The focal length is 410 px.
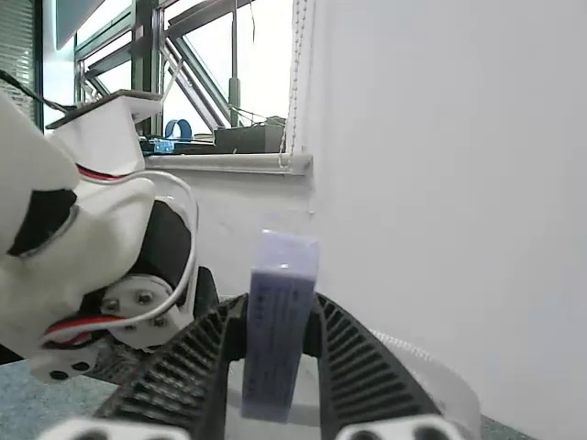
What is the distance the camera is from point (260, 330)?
118 millimetres

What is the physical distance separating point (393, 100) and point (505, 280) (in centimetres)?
23.4

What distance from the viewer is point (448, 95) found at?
0.434m

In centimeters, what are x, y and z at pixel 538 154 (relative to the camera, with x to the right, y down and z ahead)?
(21.5, -6.0, 37.6)

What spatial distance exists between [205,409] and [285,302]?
0.038 meters

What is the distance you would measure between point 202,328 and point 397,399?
50 millimetres

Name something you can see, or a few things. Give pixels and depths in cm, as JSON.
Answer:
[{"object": "pale block", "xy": [280, 335], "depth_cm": 11.9}]

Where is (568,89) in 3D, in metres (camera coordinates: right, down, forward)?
(0.229, -0.112, 0.355)

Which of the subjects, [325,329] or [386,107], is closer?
[325,329]

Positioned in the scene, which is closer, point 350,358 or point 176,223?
point 350,358

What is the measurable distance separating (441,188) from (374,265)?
0.430 feet

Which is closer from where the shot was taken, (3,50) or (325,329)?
(325,329)

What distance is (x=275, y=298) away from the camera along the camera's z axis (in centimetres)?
11.3

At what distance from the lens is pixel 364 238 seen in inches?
20.80

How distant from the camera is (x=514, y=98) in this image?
38.8cm

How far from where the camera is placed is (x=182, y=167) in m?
0.854

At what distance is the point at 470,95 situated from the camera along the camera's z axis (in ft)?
1.367

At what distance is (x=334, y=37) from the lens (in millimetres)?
545
